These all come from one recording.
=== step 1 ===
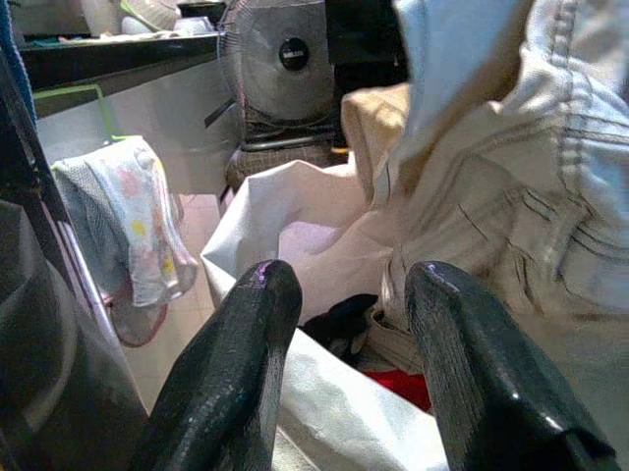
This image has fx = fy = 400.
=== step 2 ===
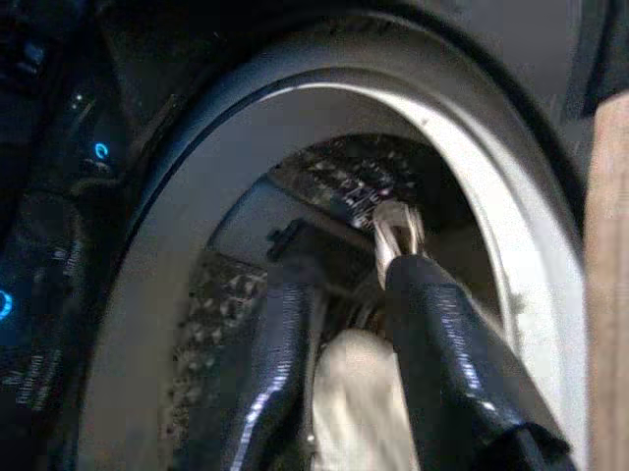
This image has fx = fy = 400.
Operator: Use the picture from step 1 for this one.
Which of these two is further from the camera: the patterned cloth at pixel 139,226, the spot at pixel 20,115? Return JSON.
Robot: {"value": "patterned cloth at pixel 139,226"}
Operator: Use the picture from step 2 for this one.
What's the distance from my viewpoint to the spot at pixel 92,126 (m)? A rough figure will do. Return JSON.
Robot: {"value_m": 0.35}
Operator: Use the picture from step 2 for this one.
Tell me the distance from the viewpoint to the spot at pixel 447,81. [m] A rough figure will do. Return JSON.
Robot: {"value_m": 0.20}
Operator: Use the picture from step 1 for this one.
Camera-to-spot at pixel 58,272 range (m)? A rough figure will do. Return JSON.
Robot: {"value_m": 0.20}
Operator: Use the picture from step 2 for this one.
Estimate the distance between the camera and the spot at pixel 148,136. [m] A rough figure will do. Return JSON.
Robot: {"value_m": 0.38}
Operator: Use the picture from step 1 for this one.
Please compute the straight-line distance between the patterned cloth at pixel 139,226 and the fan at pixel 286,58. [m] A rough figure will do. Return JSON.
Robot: {"value_m": 0.84}
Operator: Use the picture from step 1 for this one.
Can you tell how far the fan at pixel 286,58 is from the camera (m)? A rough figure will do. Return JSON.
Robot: {"value_m": 1.16}
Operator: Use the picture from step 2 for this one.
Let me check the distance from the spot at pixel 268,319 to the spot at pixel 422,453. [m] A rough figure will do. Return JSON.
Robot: {"value_m": 0.03}
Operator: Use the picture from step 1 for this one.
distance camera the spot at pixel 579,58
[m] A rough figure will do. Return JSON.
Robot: {"value_m": 0.17}
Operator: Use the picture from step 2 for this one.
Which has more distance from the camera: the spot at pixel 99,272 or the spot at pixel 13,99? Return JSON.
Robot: {"value": "spot at pixel 99,272"}
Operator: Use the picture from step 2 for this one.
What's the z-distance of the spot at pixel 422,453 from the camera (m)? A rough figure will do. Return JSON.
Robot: {"value_m": 0.07}
